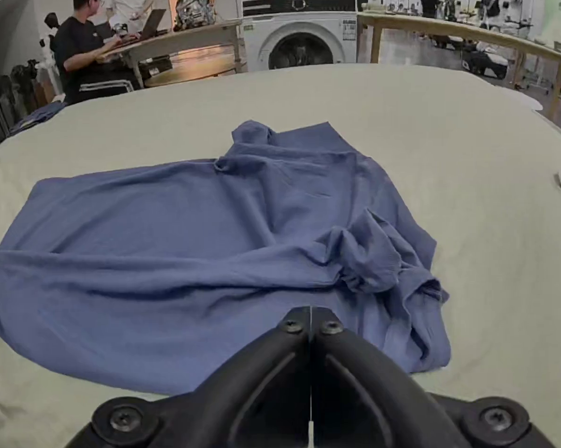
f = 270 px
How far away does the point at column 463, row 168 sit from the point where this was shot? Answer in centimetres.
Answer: 33 cm
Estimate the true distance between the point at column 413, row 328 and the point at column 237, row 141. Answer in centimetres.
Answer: 30 cm
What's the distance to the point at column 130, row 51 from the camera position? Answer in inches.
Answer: 51 in
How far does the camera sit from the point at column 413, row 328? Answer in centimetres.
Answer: 18 cm
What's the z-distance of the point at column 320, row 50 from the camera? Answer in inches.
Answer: 47 in
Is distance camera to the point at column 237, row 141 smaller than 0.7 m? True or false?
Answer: true
